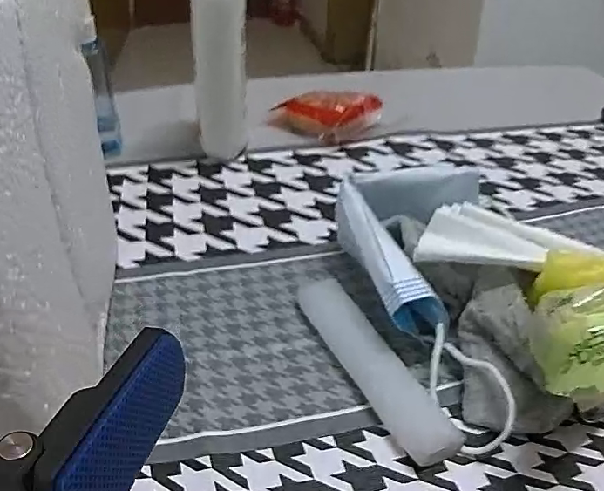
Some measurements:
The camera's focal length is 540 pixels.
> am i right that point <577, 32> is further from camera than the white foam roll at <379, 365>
yep
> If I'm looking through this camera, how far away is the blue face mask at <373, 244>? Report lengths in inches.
approx. 9 inches
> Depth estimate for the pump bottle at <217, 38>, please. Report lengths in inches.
approx. 13 inches
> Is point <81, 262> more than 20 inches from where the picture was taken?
nope
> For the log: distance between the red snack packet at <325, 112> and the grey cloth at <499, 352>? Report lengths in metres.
approx. 0.25 metres
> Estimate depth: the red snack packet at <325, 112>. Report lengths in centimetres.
approx. 41 centimetres
